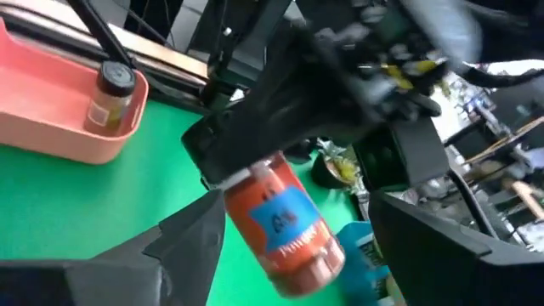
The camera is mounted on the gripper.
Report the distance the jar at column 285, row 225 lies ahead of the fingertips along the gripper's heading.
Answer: About 1.1 in
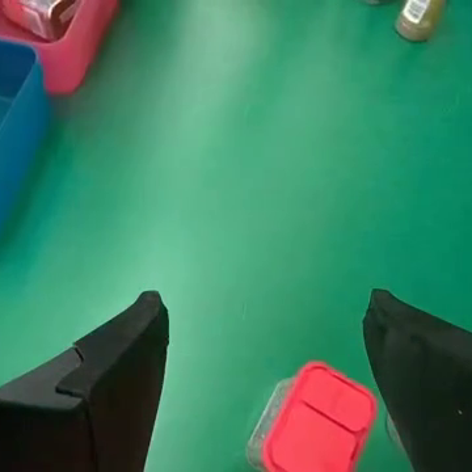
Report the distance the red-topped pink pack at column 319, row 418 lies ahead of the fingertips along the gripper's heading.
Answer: About 3.5 in
